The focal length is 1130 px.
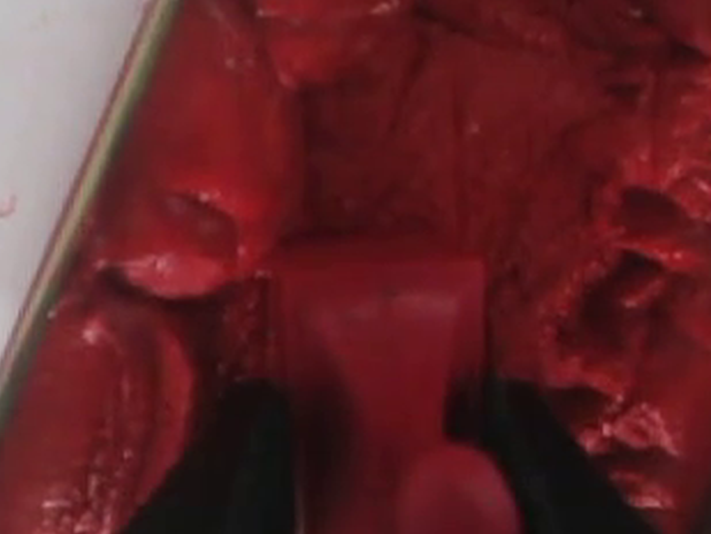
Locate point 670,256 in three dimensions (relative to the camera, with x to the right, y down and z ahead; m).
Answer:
(0.039, -0.001, 0.140)

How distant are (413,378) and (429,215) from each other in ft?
0.094

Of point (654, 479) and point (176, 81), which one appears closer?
point (176, 81)

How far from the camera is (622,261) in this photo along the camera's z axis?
5.46 inches

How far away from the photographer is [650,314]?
14.1cm

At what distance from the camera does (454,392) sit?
111 millimetres

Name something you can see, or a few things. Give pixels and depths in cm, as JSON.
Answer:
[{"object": "red stamp", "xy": [371, 348], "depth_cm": 11.0}]

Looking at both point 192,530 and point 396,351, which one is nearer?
point 192,530

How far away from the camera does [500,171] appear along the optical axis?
134mm

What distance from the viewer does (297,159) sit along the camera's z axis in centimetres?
12.8

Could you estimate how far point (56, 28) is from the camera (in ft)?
0.413

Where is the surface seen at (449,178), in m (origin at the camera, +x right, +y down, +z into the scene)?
(0.011, -0.010, 0.133)

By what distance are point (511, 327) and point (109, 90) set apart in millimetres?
55

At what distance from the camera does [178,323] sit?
5.06 inches

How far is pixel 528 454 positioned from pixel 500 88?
50 mm

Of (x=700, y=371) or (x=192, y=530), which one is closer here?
(x=192, y=530)

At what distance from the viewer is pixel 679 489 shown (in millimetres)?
147
